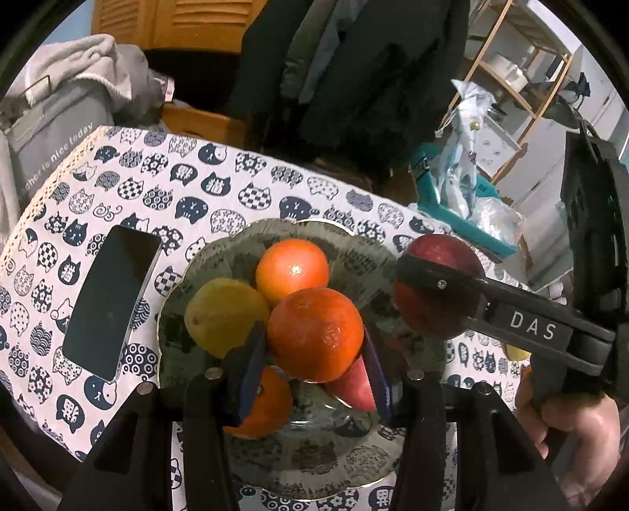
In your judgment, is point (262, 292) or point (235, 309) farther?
point (262, 292)

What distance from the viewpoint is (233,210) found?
26.6 centimetres

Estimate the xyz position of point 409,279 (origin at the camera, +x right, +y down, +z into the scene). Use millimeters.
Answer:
(56, 8, 132)

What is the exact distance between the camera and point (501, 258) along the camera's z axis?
1.707 ft

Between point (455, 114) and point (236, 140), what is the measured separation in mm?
584

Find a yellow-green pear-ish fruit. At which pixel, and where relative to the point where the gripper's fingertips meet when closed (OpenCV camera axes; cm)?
[224, 315], offset (-5.7, -0.3, 1.6)

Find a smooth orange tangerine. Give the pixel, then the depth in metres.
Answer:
(292, 270), 0.190 metres

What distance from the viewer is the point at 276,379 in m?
0.155

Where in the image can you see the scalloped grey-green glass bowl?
[356, 252]

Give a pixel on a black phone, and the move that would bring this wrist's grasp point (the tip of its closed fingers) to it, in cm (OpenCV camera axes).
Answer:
[112, 303], offset (-19.0, 0.1, 3.8)

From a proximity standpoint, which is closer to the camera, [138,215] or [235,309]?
[235,309]

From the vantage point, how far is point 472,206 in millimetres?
498

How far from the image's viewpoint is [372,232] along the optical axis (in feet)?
0.998

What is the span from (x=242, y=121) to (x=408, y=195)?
1.585 ft

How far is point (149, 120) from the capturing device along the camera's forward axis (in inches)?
20.00

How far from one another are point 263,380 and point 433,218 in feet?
1.489

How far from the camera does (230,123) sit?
575 millimetres

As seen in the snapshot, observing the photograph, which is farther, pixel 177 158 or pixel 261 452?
pixel 177 158

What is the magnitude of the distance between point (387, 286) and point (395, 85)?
0.447 m

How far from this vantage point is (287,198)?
0.285 m

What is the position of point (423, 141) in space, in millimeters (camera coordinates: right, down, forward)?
(276, -309, 502)
